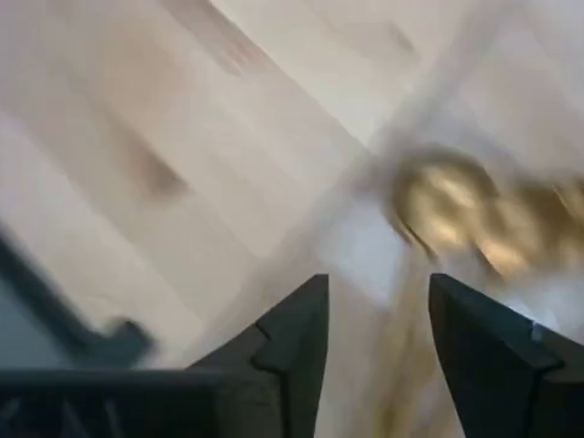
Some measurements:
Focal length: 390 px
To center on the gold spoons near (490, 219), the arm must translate right.
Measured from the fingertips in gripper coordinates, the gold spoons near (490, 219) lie 78 mm right, 26 mm down and 125 mm forward.
